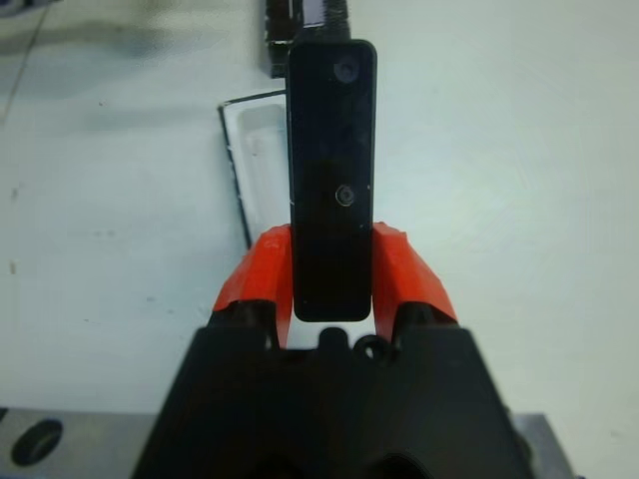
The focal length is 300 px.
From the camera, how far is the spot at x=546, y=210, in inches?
7.4
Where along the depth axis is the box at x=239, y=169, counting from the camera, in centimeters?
16.6
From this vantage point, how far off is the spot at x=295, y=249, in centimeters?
11.1
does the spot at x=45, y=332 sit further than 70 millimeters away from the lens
yes
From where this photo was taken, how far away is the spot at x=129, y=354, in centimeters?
15.6
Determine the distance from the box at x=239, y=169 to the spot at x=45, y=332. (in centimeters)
13.6
